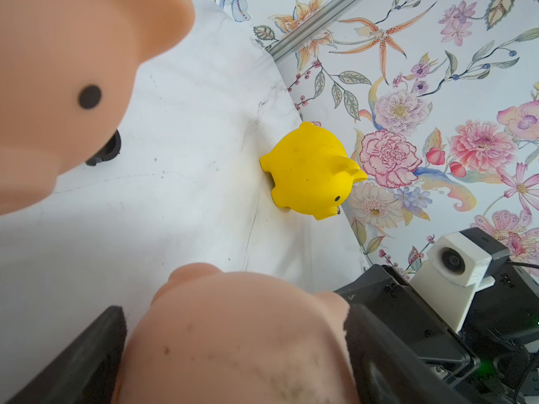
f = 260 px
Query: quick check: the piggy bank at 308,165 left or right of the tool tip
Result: right
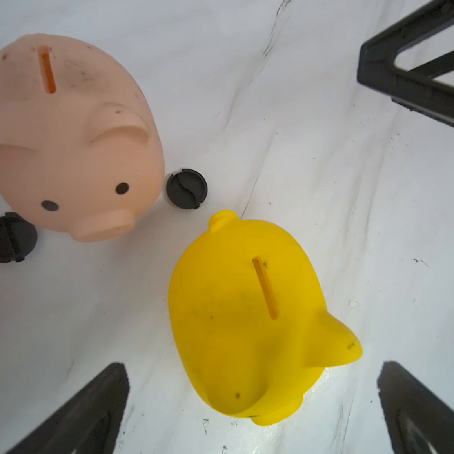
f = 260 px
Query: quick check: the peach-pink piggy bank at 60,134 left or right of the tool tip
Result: left
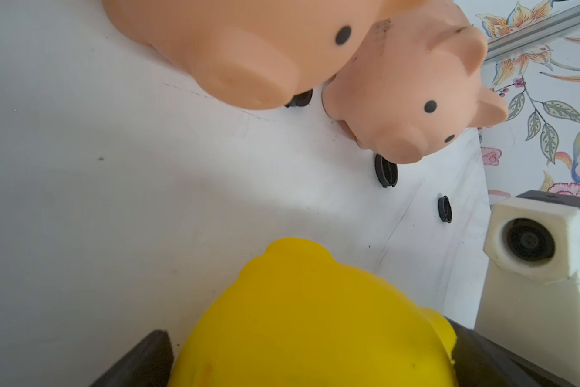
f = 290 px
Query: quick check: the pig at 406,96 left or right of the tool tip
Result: right
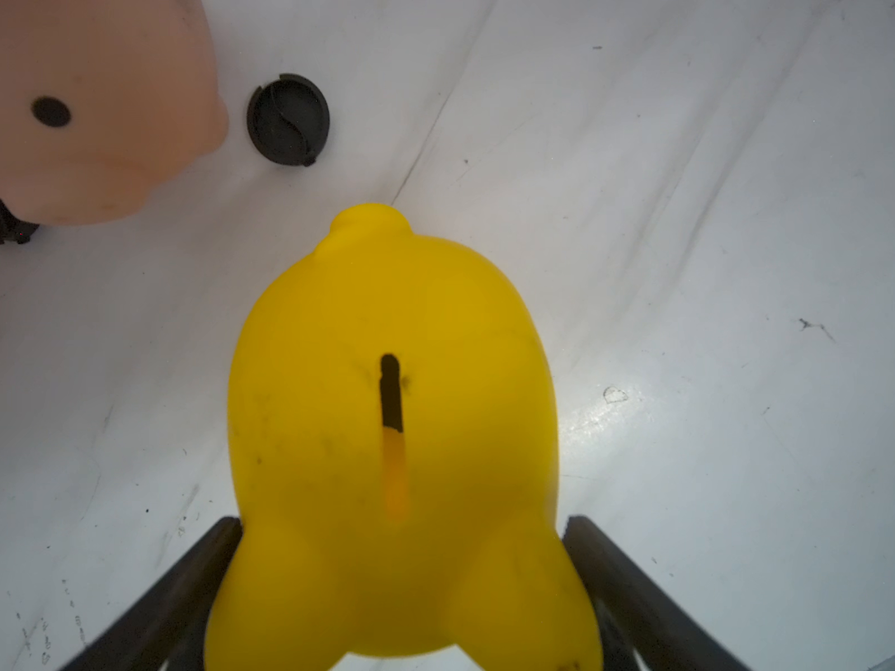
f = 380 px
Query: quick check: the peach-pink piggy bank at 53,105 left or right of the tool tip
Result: left
